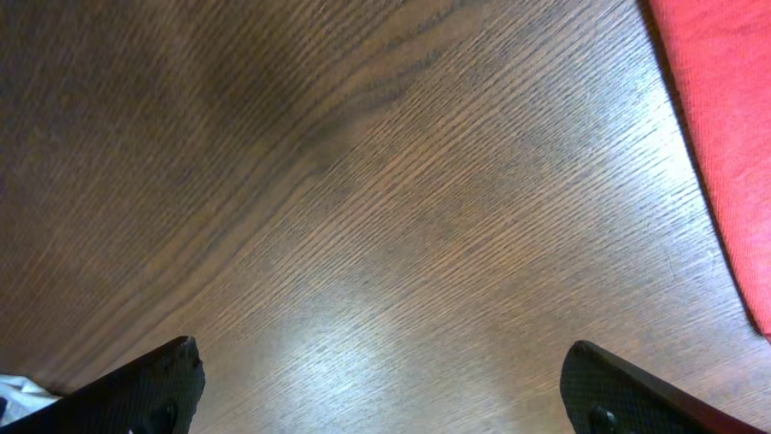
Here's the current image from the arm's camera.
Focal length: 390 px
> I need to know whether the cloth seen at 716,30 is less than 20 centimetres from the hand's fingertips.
Yes.
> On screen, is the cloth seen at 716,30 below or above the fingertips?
Above.
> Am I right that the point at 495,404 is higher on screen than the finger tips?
No.
